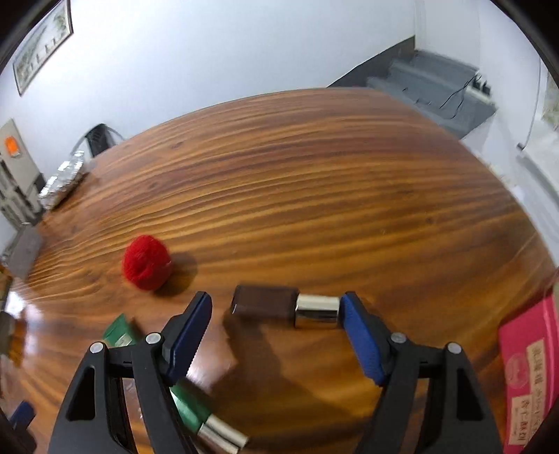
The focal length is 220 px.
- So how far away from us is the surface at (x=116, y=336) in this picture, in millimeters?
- ~106 millimeters.
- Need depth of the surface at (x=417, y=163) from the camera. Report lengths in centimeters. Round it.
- ~20 centimeters.
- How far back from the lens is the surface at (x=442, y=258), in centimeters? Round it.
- ~13 centimeters.
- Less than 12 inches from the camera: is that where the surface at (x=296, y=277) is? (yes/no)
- Yes.
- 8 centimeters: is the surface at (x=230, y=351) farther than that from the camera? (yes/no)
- Yes.
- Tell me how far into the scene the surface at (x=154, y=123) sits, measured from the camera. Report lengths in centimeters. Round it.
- ~137 centimeters.
